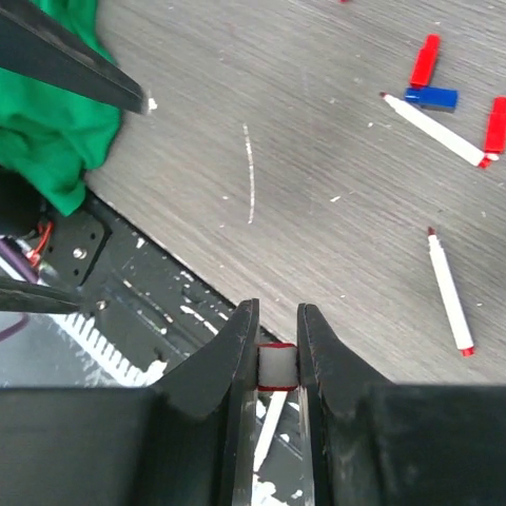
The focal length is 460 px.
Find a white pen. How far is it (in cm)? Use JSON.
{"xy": [439, 258], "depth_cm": 30.1}
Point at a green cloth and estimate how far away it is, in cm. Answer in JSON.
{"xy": [44, 131], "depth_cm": 40.1}
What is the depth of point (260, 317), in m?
0.36
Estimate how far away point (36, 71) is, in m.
0.15
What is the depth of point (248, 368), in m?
0.10
